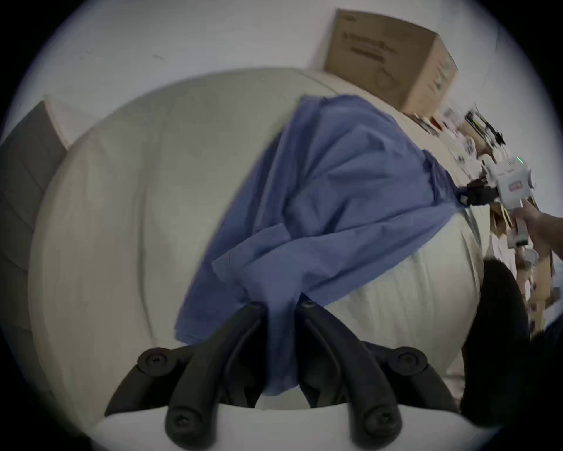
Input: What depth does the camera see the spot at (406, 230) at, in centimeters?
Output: Roughly 18 centimeters
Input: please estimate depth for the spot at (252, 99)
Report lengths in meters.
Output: Roughly 0.32 meters
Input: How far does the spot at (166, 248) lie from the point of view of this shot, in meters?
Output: Roughly 0.14 meters
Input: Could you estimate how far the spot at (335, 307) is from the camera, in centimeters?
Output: Roughly 14 centimeters
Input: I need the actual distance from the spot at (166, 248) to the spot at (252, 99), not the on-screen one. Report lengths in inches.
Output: Roughly 15 inches
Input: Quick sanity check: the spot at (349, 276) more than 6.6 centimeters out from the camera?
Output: Yes
